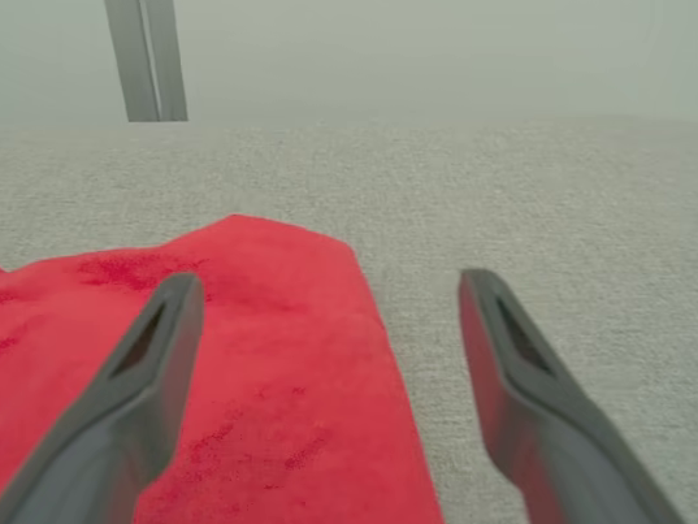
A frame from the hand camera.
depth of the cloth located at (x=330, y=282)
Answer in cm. Roughly 25.4 centimetres.
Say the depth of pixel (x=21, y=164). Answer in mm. Roughly 398 millimetres.
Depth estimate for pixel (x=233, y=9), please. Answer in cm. Roughly 71.9 centimetres.
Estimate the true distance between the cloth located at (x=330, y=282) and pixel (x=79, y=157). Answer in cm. Roughly 24.0 centimetres.
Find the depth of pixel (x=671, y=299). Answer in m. Roughly 0.306 metres.
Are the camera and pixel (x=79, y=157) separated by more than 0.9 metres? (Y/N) N.
